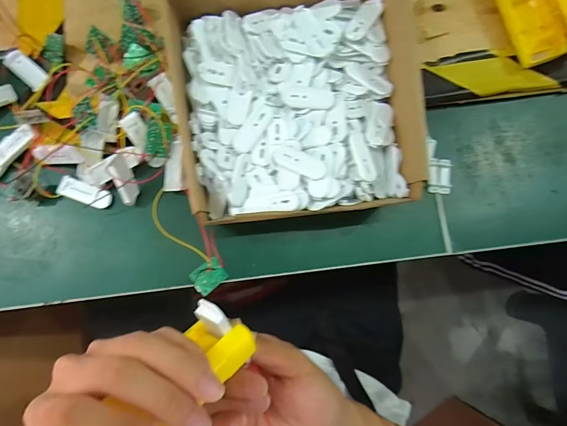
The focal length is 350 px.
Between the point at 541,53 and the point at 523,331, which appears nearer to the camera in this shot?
the point at 541,53

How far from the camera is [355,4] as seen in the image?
1.177 feet

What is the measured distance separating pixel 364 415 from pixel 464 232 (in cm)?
21.4

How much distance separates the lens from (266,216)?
0.310 metres

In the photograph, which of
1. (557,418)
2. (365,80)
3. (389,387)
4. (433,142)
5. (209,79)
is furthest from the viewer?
(557,418)

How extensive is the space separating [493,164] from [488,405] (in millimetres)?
1058

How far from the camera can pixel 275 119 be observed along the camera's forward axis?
328 mm

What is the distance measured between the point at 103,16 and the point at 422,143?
360 mm

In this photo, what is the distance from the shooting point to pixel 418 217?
37.7 cm

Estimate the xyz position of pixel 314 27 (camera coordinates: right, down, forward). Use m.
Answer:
(0.026, -0.171, 0.339)

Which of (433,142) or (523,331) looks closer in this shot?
(433,142)

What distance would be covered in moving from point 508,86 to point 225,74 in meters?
0.295

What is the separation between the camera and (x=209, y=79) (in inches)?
12.40

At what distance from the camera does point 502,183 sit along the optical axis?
391mm

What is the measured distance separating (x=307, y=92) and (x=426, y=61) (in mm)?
146

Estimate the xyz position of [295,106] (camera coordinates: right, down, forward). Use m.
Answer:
(0.009, -0.100, 0.338)

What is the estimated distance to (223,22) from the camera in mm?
323

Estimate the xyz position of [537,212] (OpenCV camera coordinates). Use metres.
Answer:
(0.259, 0.001, 0.390)

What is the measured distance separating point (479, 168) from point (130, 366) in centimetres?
38.4

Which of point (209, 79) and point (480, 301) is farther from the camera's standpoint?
point (480, 301)

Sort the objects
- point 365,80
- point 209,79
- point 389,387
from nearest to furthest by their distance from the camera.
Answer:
point 209,79 < point 365,80 < point 389,387

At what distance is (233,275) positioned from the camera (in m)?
0.350

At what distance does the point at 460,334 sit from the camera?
1.137 m
